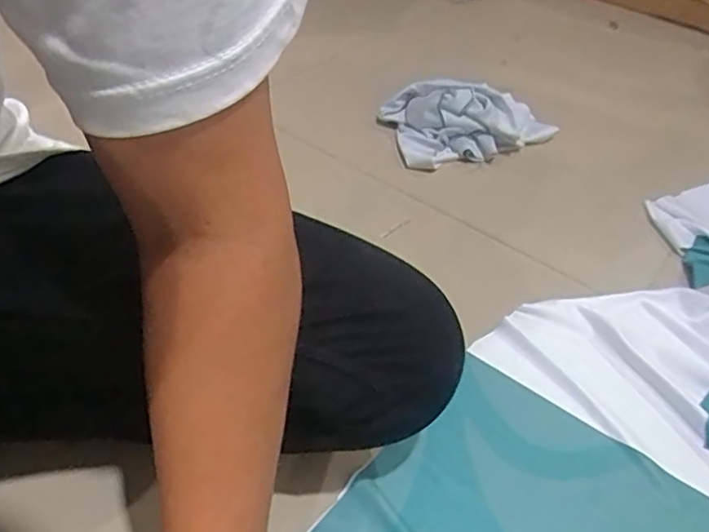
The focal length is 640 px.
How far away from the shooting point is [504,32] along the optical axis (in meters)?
1.24

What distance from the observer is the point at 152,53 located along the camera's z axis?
0.774 feet

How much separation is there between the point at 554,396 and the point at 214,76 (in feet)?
1.51

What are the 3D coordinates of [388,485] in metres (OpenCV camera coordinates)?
(0.026, 0.172, 0.502)

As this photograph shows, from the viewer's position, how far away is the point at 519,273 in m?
0.76

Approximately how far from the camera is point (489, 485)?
1.698 feet

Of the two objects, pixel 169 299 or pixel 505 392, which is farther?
pixel 505 392

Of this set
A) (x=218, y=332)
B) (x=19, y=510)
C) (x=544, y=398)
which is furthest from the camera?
(x=544, y=398)

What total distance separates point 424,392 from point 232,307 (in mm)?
170

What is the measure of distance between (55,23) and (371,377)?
268 mm

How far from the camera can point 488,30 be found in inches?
49.74

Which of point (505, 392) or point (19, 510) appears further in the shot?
point (505, 392)

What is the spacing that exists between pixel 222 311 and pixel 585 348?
451mm

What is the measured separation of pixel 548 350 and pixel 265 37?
1.489 ft

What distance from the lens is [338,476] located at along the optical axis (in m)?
0.50

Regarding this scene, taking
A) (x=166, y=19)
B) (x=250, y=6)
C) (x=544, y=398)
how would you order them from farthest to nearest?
(x=544, y=398) > (x=250, y=6) > (x=166, y=19)

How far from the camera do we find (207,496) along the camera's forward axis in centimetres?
32.7

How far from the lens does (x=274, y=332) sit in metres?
0.32

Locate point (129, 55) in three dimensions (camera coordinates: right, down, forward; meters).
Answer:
(-0.084, -0.078, 0.234)

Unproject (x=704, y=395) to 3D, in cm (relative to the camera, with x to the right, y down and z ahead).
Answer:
(33.0, 12.2, 62.3)

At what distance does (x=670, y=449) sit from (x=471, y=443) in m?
0.17

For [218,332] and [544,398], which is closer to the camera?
[218,332]

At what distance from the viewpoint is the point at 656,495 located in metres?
0.53
